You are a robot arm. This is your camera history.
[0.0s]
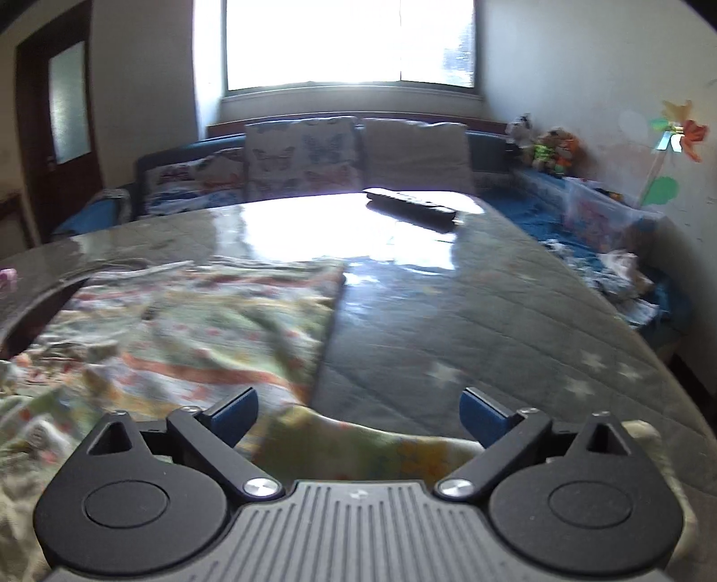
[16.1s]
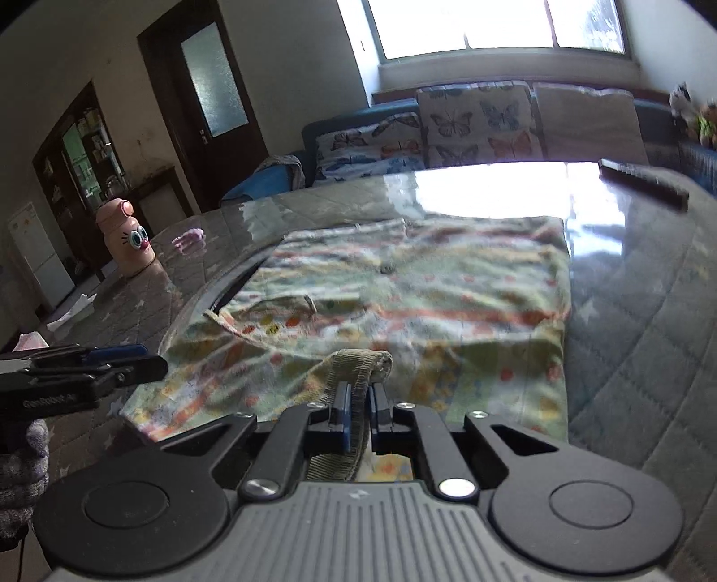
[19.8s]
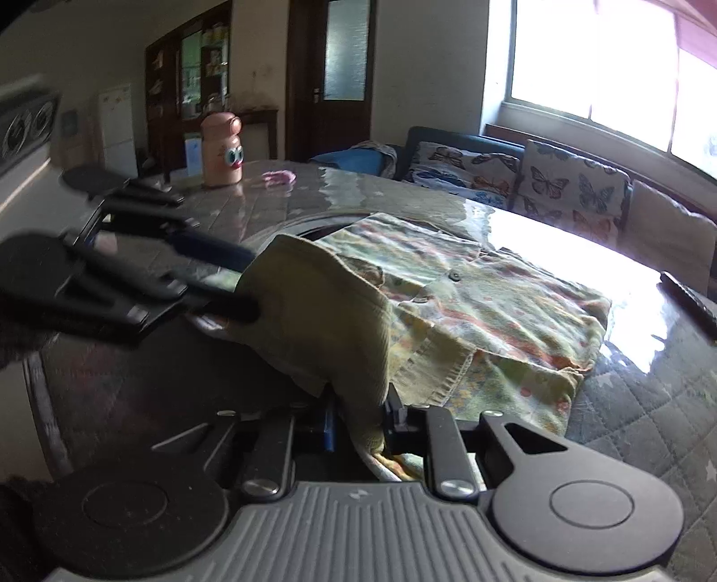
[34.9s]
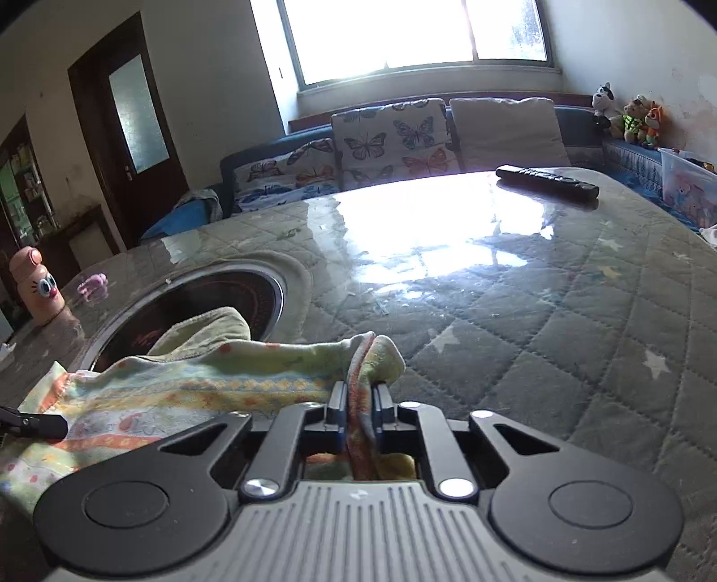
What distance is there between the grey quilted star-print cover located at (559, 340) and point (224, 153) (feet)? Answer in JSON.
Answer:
{"result_ft": 7.1}
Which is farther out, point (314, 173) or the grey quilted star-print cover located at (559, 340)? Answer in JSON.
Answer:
{"result": "point (314, 173)"}
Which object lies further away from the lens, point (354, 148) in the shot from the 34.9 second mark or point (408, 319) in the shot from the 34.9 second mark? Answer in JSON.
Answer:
{"result": "point (354, 148) in the shot from the 34.9 second mark"}
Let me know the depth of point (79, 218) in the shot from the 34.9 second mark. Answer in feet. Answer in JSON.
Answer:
{"result_ft": 6.3}
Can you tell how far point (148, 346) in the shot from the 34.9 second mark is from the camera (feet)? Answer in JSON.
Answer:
{"result_ft": 0.9}
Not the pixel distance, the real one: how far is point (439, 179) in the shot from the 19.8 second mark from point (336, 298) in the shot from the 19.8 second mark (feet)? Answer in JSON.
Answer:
{"result_ft": 5.6}
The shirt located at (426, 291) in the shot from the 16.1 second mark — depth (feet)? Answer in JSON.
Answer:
{"result_ft": 0.9}
